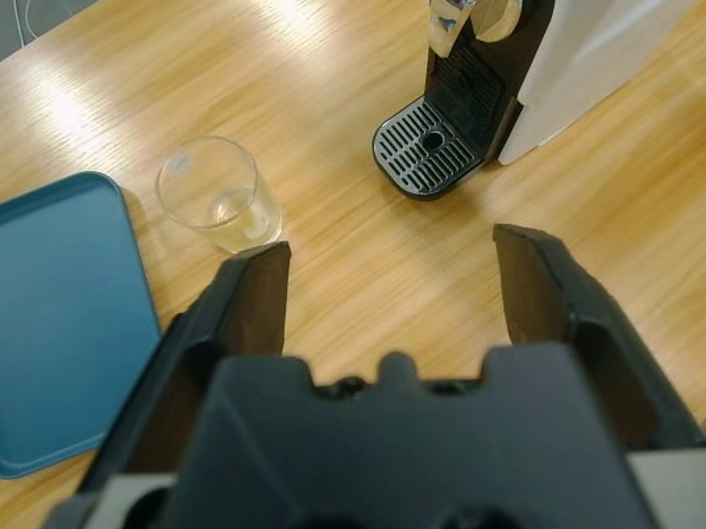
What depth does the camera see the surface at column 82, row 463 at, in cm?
Roughly 33.2 centimetres from the viewpoint.

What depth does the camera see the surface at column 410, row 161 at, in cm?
Roughly 34.7 centimetres from the viewpoint.

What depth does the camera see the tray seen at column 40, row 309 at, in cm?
Roughly 36.9 centimetres from the viewpoint.

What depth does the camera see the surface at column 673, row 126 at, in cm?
Roughly 35.3 centimetres from the viewpoint.

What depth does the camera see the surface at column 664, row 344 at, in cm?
Roughly 30.8 centimetres from the viewpoint.

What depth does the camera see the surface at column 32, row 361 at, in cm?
Roughly 35.8 centimetres from the viewpoint.

